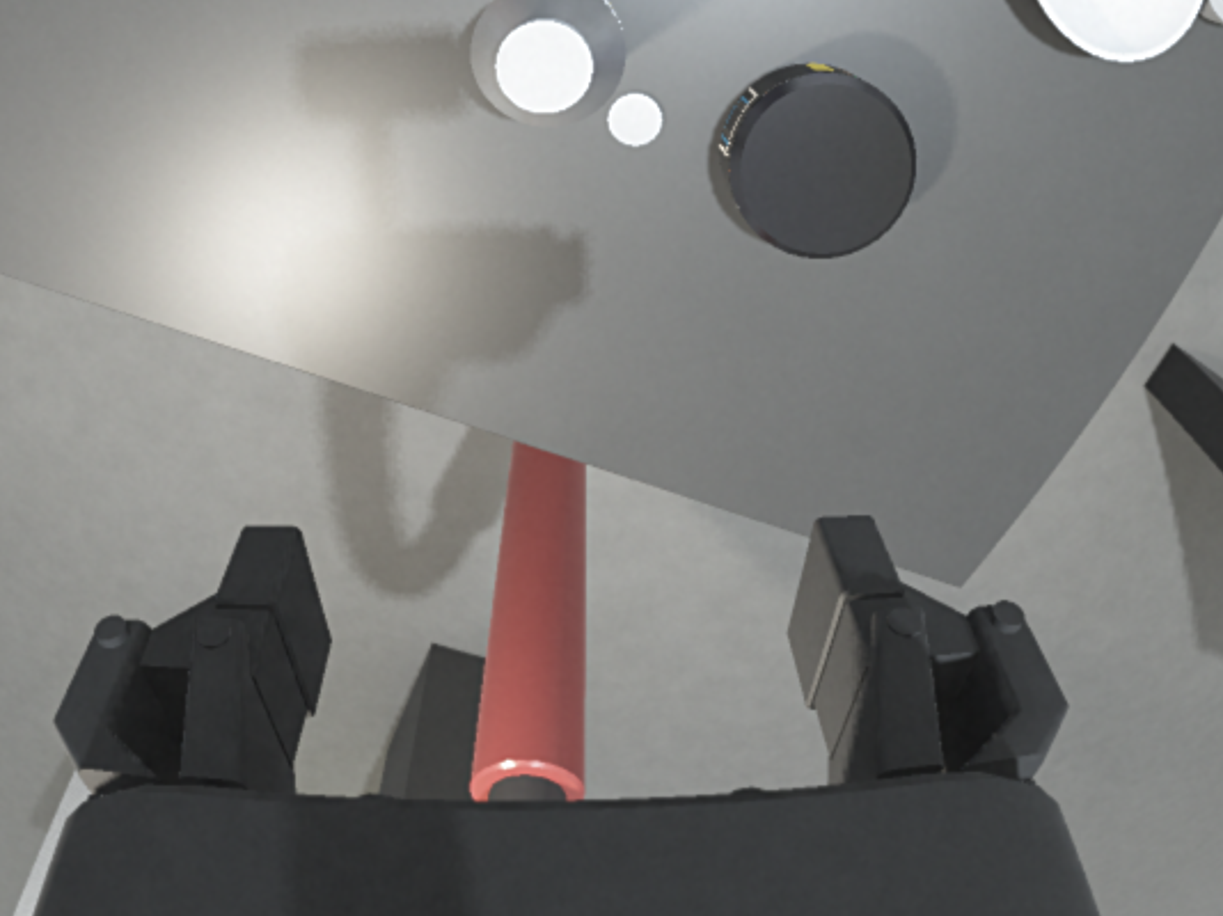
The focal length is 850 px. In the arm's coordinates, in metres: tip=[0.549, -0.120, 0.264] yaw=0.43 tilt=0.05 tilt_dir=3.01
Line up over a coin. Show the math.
Coin: pixel (635, 120)
Spot straight below the gripper: (575, 130)
Error right in the image ≈ 0.028 m
Error up in the image ≈ 0.005 m
Image right, in the arm's axes = (cos(yaw), sin(yaw)) = (cos(0.43), sin(0.43)) = (0.909, 0.417)
Image up, in the arm's axes = (-sin(yaw), cos(yaw)) = (-0.417, 0.909)
Move = error right * image right + error up * image up = 0.028 * (0.909, 0.417) + 0.005 * (-0.417, 0.909) = (0.023, 0.016) m
Target = tip + move = (0.549, -0.120) + (0.023, 0.016) = (0.572, -0.104) m
Distance to move = sqrt(0.023^2 + 0.016^2) = 0.028 m
Lined up already (within 0.02 m)? 0.028 >= 0.02, so no
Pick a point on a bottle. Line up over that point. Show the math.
Bottle: pixel (548, 51)
Spot straight below the gripper: (575, 130)
Error right in the image ≈ -0.006 m
Error up in the image ≈ 0.051 m
Image right, in the arm's axes = (cos(yaw), sin(yaw)) = (cos(0.43), sin(0.43)) = (0.909, 0.417)
Image up, in the arm's axes = (-sin(yaw), cos(yaw)) = (-0.417, 0.909)
Move = error right * image right + error up * image up = -0.006 * (0.909, 0.417) + 0.051 * (-0.417, 0.909) = (-0.027, 0.044) m
Target = tip + move = (0.549, -0.120) + (-0.027, 0.044) = (0.522, -0.076) m
Distance to move = sqrt((-0.027)^2 + 0.044^2) = 0.052 m
Lined up already (within 0.02 m)? 0.052 >= 0.02, so no
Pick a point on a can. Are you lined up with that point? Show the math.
Can: pixel (818, 161)
Spot straight below the gripper: (575, 130)
Error right in the image ≈ 0.103 m
Error up in the image ≈ -0.002 m
Image right, in the arm's axes = (cos(yaw), sin(yaw)) = (cos(0.43), sin(0.43)) = (0.909, 0.417)
Image up, in the arm's axes = (-sin(yaw), cos(yaw)) = (-0.417, 0.909)
Move = error right * image right + error up * image up = 0.103 * (0.909, 0.417) + (-0.002) * (-0.417, 0.909) = (0.094, 0.041) m
Target = tip + move = (0.549, -0.120) + (0.094, 0.041) = (0.643, -0.079) m
Distance to move = sqrt(0.094^2 + 0.041^2) = 0.103 m
Lined up (within 0.02 m)? 0.103 >= 0.02, so no
